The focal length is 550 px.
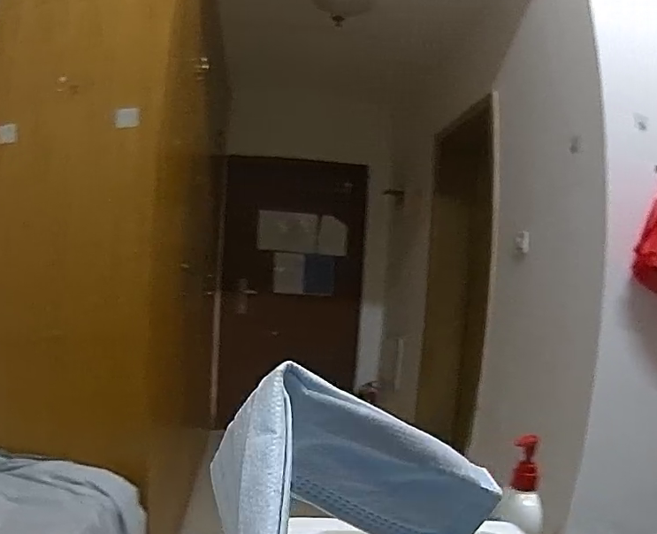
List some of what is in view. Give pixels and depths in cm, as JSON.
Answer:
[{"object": "blue mask", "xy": [342, 479], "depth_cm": 14.3}]

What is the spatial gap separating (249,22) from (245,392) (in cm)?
258.6

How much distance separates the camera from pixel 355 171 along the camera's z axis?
4.13 metres

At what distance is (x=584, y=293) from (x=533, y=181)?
553mm

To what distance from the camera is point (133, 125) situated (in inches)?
55.79

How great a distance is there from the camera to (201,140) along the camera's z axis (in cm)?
237.0

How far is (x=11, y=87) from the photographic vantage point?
1375 mm

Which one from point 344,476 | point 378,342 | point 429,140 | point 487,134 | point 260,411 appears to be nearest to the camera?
point 260,411

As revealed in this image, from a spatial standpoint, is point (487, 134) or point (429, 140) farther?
point (429, 140)

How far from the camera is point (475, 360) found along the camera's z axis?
2.45 m

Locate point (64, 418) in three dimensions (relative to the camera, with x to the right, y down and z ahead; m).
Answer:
(-0.738, 0.397, 1.348)

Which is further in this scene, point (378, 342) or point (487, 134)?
point (378, 342)

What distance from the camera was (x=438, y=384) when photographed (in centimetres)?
296.5

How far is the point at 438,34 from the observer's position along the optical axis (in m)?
2.85

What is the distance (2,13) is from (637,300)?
2116 millimetres

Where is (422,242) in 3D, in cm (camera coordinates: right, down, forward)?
(55.5, -15.9, 323.5)

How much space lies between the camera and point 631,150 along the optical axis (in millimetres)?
1512

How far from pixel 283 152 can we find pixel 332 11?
5.040 ft
